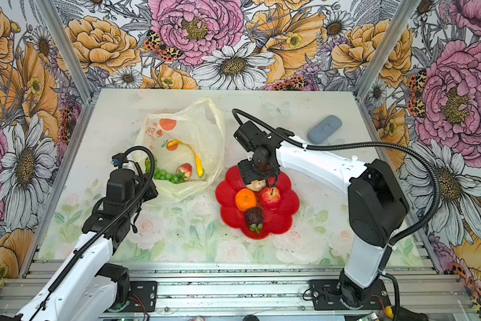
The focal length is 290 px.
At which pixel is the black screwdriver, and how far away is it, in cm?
(412, 316), 70.7 cm
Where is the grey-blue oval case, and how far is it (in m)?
(319, 132), 1.069 m
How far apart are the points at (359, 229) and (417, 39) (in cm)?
74.5
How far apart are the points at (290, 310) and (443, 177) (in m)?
0.584
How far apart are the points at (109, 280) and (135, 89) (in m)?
0.795
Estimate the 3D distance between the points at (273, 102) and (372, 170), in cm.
71.4
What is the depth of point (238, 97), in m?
1.242
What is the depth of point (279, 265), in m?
0.822
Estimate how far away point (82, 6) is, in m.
0.974
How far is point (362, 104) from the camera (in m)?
1.266
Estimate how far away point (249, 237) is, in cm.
81.4
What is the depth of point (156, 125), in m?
0.990
